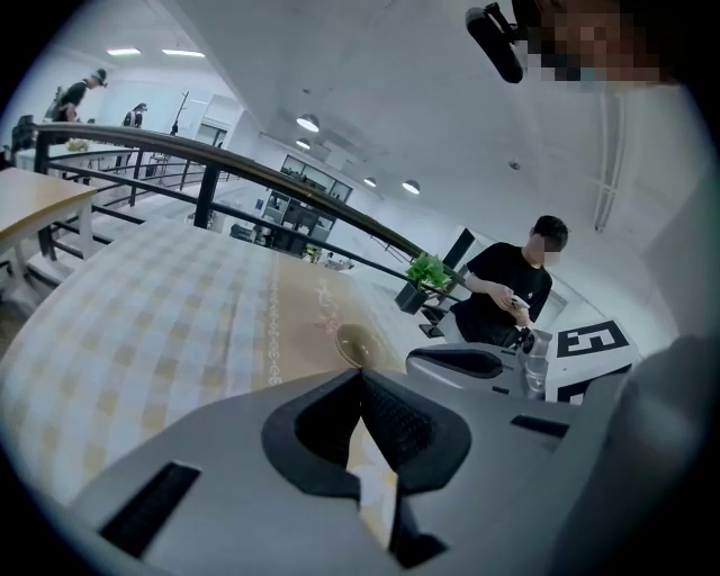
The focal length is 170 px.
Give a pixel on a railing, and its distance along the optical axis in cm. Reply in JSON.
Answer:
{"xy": [225, 168], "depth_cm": 48.8}

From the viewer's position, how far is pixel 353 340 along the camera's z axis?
1.269 ft

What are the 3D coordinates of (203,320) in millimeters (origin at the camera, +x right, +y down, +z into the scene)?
(-277, 63, 235)

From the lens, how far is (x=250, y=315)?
0.309 m

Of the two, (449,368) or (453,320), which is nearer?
(449,368)

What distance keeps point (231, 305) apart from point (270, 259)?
10.31 inches

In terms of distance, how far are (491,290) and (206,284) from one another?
1022 mm

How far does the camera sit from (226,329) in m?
0.253

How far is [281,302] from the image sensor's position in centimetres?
39.4

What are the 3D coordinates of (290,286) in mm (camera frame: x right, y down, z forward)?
(-198, 4, 470)

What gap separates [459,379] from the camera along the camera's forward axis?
0.390ft

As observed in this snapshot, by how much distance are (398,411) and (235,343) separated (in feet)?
0.957

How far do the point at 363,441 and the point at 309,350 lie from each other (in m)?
0.193

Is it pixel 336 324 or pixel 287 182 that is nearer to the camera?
pixel 336 324

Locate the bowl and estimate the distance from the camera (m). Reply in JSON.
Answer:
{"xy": [354, 345], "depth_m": 0.385}

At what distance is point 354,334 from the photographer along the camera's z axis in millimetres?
388

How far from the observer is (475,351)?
0.151 meters

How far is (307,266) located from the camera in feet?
2.059

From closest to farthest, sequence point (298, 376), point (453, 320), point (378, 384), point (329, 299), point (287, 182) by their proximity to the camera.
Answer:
1. point (378, 384)
2. point (298, 376)
3. point (329, 299)
4. point (287, 182)
5. point (453, 320)
